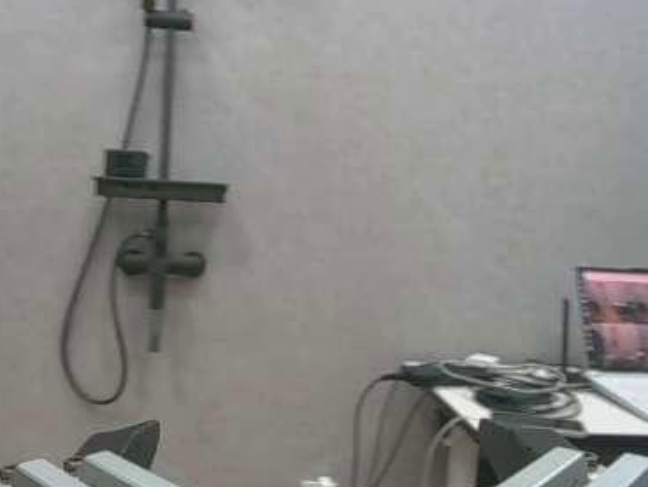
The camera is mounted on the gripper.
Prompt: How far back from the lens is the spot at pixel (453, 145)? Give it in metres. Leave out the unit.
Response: 1.65

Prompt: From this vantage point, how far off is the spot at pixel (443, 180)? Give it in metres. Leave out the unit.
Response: 1.65

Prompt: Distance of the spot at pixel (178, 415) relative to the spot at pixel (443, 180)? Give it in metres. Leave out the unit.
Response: 0.83

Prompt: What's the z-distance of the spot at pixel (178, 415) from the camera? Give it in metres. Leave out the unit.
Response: 1.59

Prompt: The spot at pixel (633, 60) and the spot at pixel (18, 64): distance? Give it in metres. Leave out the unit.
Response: 1.42

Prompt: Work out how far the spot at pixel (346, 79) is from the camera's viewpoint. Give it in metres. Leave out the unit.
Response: 1.60

